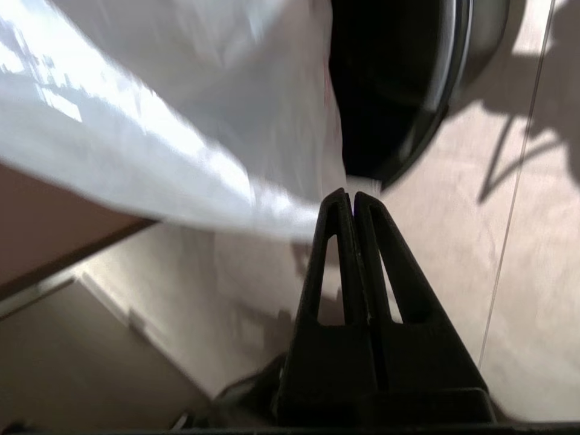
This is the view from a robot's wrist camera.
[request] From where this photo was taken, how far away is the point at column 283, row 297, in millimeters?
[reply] About 776 millimeters.
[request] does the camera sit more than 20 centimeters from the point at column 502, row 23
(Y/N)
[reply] Y
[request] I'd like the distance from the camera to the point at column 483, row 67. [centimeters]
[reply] 39.5 centimeters.
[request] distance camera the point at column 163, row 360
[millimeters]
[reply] 1295 millimeters or so.
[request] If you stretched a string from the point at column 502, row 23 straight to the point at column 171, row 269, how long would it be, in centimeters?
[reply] Best guess: 88.0 centimeters.
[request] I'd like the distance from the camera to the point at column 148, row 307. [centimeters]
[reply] 119.1 centimeters, roughly.
